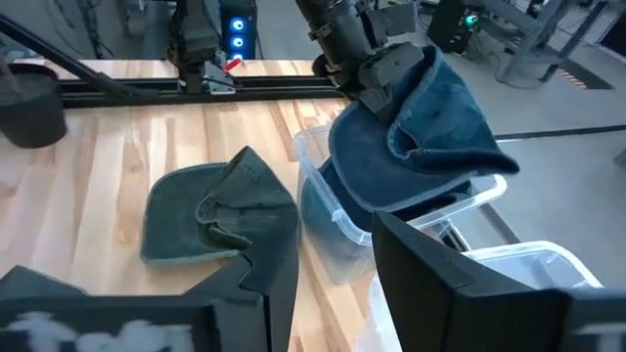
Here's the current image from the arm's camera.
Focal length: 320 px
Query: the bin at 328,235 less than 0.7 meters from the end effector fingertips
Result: yes
